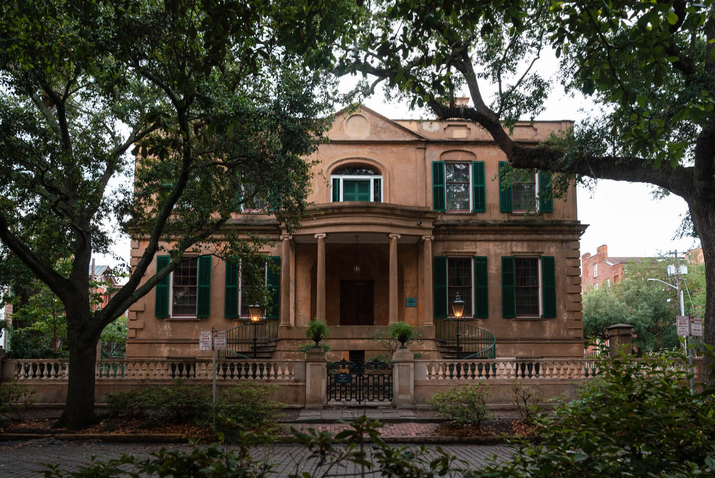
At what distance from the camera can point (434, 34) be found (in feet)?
29.6

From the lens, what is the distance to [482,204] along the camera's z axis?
72.3 ft

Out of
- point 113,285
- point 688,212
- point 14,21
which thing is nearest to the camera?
point 14,21

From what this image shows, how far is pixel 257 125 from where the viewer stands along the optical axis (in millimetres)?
12346

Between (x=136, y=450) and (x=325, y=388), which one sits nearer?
(x=136, y=450)

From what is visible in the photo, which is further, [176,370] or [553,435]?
[176,370]

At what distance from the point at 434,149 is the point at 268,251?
7692 millimetres

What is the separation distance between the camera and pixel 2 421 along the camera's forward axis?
464 inches

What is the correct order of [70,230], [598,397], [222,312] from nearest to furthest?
[598,397]
[70,230]
[222,312]

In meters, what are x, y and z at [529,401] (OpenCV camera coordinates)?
(4.10, 3.86, 13.32)

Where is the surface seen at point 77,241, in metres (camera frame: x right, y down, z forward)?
(-6.43, 0.05, 13.02)

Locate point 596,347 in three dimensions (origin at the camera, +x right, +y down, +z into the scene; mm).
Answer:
(2341, 1062, 5485)

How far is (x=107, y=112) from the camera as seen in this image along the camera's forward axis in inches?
547

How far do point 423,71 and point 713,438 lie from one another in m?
13.4

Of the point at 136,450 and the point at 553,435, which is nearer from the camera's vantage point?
the point at 553,435

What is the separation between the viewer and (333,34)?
6.73 m

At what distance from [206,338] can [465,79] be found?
35.3 feet

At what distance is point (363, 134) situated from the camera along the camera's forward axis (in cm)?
2238

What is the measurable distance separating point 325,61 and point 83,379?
9.26 m

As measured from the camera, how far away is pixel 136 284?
12.9 meters

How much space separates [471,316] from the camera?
21215mm

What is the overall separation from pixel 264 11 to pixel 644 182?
1030cm

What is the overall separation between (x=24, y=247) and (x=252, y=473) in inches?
430
